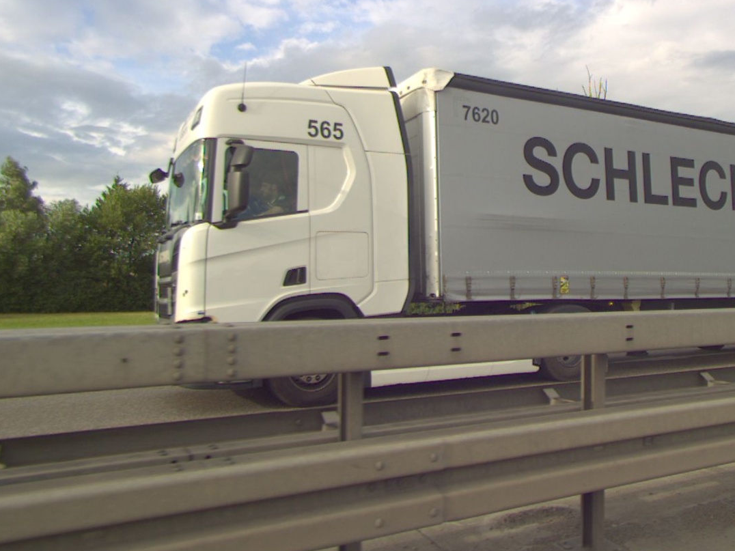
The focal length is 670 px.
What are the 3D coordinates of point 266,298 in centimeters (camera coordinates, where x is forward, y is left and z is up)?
(756, 108, -24)

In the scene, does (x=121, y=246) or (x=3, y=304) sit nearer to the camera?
(x=3, y=304)

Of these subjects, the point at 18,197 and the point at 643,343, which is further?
the point at 18,197

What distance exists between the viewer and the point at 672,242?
33.2 feet

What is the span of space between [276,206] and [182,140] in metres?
1.69

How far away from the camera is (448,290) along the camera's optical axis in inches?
332

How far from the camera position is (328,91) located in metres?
7.97

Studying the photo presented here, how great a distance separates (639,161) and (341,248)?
16.5 ft

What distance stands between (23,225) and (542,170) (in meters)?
69.5

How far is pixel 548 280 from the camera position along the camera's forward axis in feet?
29.8

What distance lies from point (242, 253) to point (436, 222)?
242 cm

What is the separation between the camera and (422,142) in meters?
8.54

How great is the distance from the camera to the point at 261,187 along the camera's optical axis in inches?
301

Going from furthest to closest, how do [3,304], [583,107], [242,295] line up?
[3,304]
[583,107]
[242,295]

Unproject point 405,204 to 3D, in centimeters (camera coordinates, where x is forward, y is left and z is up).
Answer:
(822, -47, 84)

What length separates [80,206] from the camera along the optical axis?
73.4 meters

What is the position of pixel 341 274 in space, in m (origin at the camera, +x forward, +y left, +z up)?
(7.90, 0.29, 0.02)

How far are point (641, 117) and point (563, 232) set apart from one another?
8.11 feet

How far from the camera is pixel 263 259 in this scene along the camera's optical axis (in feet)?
24.8

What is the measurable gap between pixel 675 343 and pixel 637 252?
6.87m

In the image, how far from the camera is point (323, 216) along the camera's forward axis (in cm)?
781

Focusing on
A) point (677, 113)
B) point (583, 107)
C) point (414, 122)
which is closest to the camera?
point (414, 122)
